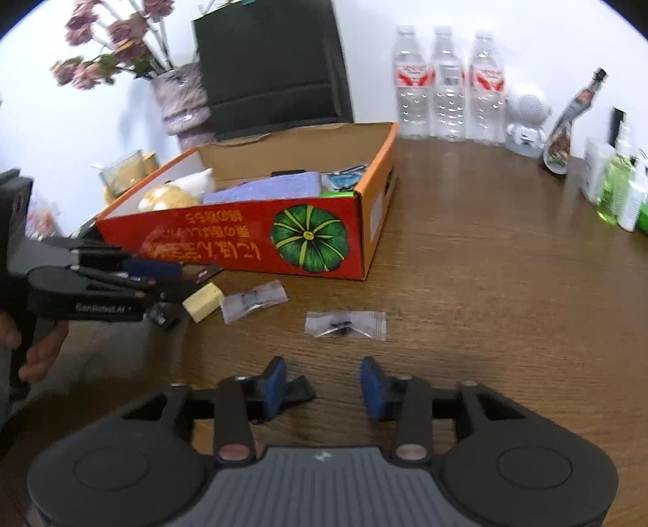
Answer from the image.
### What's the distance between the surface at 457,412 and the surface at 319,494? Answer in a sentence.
It comes to 5.4 centimetres.

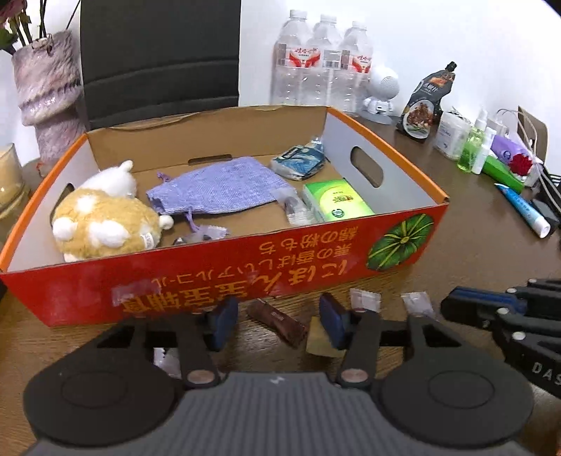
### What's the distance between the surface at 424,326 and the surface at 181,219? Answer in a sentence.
It comes to 21.8 centimetres.

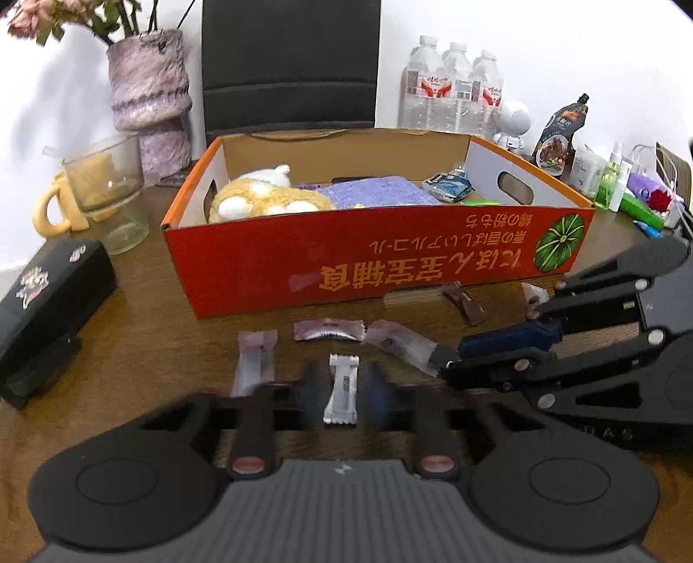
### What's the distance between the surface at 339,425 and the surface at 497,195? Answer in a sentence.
It comes to 32.7 centimetres.

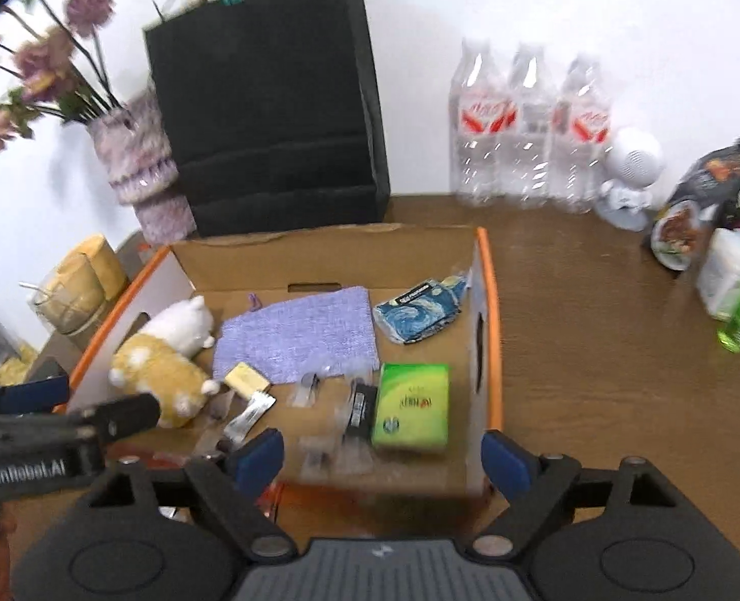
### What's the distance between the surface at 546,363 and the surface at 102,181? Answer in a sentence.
It comes to 79.0 centimetres.

